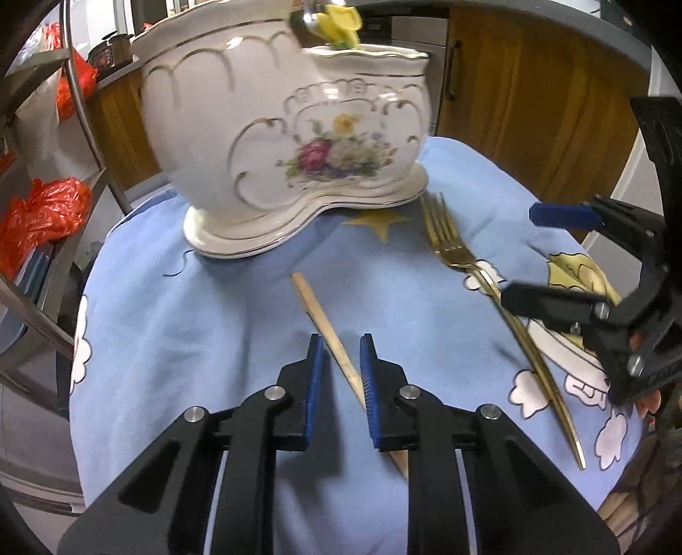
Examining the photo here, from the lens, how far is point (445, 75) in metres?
0.41

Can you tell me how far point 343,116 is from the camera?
4.52 inches

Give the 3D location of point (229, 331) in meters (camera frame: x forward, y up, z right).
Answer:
(0.130, -0.027, -0.058)

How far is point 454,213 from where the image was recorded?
0.19 m

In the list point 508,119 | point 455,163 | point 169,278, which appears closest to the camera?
point 169,278

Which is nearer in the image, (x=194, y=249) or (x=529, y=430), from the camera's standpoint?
(x=529, y=430)

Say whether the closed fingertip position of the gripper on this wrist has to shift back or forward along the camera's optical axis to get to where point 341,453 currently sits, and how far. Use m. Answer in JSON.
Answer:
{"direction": "back", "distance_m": 0.035}

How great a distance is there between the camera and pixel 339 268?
0.516 ft

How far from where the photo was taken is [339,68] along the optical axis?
0.327 ft

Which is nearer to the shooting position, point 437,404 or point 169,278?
point 437,404

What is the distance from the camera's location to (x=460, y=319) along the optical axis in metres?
0.14

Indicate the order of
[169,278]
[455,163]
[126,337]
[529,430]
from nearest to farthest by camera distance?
[529,430], [126,337], [169,278], [455,163]

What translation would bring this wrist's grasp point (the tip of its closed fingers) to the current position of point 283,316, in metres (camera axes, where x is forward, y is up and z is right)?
(0.007, 0.016, -0.029)

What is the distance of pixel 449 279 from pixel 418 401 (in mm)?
98

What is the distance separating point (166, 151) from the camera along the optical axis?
0.304ft

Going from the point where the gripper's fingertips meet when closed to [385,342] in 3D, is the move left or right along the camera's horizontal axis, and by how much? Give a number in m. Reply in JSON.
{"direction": "right", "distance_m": 0.024}

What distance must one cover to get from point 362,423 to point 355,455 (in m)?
0.02

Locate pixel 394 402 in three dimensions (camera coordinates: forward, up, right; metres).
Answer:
(0.076, -0.039, 0.018)

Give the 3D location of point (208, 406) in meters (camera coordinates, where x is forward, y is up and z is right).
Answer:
(0.104, -0.060, -0.062)

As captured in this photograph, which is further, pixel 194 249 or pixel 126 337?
pixel 194 249

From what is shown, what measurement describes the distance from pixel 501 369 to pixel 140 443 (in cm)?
19.3

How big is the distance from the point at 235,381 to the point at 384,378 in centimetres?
7.2

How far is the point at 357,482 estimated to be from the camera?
87 millimetres

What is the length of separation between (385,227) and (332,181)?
5.1 centimetres

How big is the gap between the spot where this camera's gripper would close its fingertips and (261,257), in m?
0.07

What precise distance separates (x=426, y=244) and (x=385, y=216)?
0.04m

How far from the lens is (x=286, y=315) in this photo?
13.8cm
